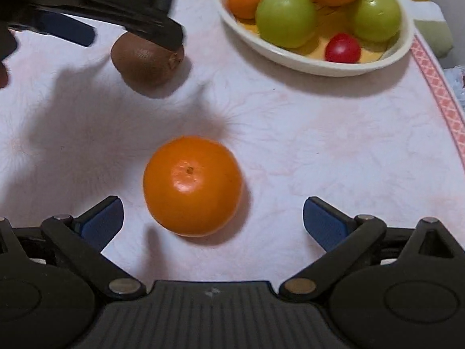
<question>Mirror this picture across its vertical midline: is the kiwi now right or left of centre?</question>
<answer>right</answer>
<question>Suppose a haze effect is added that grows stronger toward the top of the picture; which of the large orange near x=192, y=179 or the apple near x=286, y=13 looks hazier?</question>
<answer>the apple</answer>
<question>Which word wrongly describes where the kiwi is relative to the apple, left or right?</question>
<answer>right</answer>
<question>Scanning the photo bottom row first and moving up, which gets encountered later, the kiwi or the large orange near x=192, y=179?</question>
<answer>the kiwi</answer>
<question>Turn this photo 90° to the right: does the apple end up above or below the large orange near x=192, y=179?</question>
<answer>below</answer>
